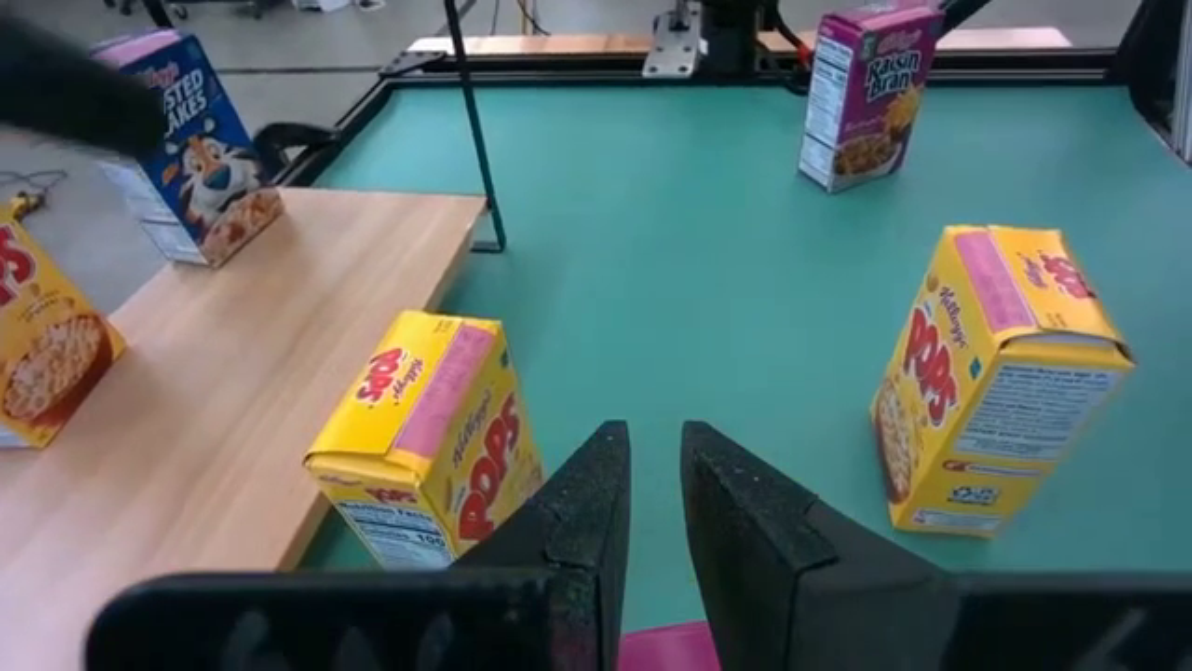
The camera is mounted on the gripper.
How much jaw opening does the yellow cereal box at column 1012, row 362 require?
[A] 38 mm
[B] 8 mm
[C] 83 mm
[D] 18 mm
C
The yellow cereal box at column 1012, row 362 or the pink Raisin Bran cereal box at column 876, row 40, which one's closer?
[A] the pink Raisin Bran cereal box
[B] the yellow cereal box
B
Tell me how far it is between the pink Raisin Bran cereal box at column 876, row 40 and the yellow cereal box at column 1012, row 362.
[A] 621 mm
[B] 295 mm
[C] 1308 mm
B
